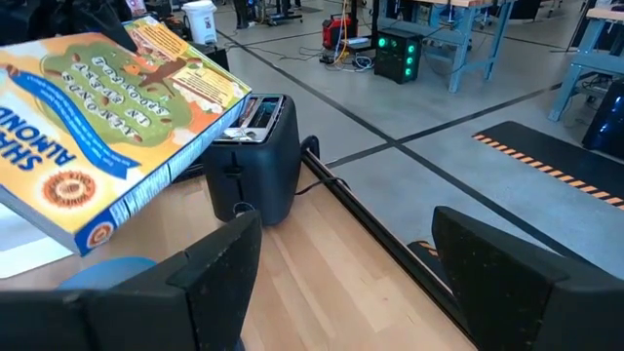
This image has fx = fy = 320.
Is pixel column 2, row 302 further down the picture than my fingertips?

yes

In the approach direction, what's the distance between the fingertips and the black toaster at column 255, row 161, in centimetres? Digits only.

39.3

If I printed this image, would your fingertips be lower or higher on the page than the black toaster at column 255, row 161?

lower

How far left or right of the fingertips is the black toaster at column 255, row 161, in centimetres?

left 9.9

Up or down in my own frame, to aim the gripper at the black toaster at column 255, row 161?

down

